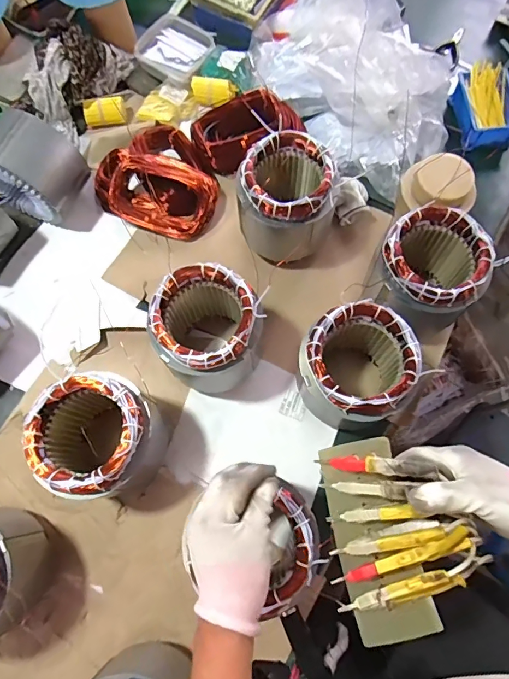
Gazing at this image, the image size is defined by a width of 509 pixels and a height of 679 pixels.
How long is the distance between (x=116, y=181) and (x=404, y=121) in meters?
0.53

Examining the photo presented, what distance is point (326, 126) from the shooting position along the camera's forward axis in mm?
833

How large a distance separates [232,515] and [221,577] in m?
0.05

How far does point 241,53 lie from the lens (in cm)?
87.1

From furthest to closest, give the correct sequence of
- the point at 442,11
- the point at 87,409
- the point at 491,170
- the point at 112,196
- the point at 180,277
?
the point at 442,11 > the point at 491,170 > the point at 112,196 > the point at 87,409 > the point at 180,277

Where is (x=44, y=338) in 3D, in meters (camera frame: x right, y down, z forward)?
(-0.356, -0.002, 0.718)

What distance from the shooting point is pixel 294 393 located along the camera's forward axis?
677mm

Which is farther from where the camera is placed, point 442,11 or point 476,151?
point 442,11

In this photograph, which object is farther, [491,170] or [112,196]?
[491,170]

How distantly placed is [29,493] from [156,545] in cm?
21.0

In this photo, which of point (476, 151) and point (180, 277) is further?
point (476, 151)

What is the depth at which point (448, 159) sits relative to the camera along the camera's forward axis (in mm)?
659

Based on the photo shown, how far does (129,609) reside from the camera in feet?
1.95

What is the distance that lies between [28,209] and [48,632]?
2.223 ft

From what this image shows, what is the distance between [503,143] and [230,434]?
0.77 m

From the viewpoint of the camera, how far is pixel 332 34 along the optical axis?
810 millimetres

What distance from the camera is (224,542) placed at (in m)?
0.38

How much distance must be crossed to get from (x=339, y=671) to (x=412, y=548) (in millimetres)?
305

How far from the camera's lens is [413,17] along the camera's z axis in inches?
46.02

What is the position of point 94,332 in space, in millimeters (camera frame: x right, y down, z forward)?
(-268, -11, 711)

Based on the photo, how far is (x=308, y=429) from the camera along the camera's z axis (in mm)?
663

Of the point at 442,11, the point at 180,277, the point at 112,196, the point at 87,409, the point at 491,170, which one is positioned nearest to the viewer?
the point at 180,277

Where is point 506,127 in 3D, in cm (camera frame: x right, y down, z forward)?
(48.5, -40.7, 81.5)
